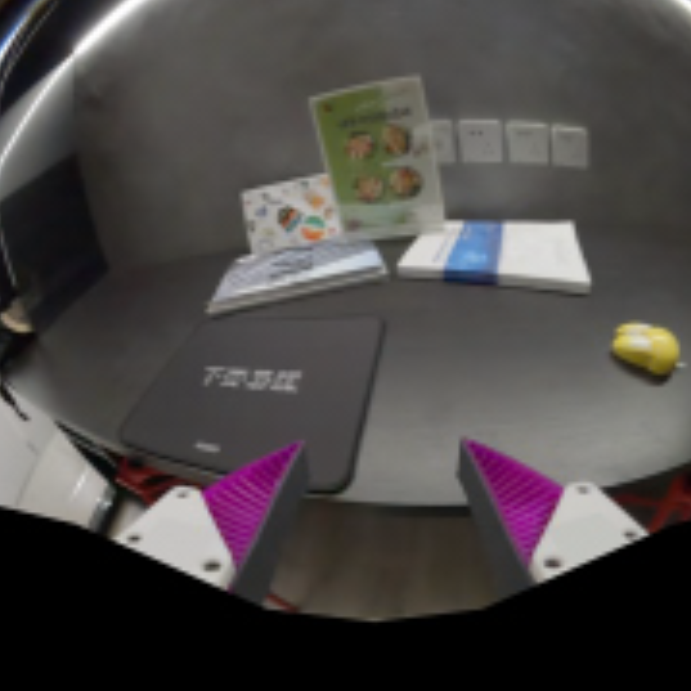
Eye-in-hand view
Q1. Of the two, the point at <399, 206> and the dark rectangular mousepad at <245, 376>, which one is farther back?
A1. The point at <399, 206>.

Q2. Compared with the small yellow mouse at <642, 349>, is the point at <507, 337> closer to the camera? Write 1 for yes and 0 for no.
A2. 0

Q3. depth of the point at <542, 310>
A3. 38.7 cm.

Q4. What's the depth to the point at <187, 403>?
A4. 36.2 cm.

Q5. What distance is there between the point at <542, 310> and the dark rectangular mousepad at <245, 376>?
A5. 38.2 cm.

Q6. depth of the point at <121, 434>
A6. 33.1 cm.

